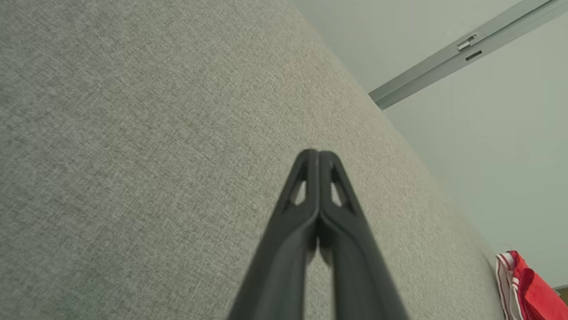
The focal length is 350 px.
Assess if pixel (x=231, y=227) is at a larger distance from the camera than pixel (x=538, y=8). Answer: nope
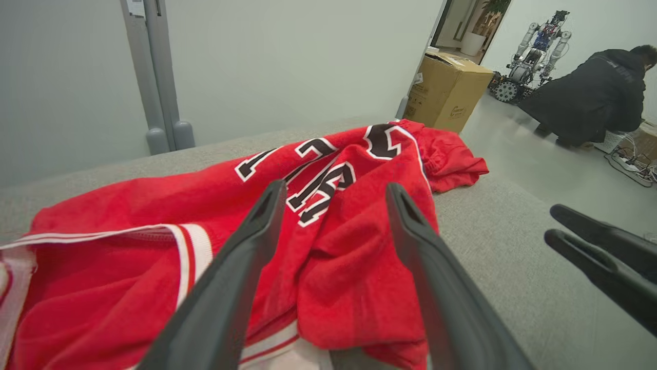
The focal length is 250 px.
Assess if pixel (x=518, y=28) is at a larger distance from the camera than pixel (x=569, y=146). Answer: yep
